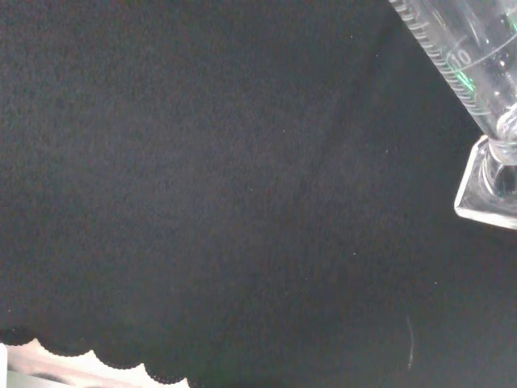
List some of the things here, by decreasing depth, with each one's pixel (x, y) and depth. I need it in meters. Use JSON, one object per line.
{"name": "white scalloped-edge object", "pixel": [86, 370], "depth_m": 0.347}
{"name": "white scalloped-edge object", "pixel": [3, 352], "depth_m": 0.326}

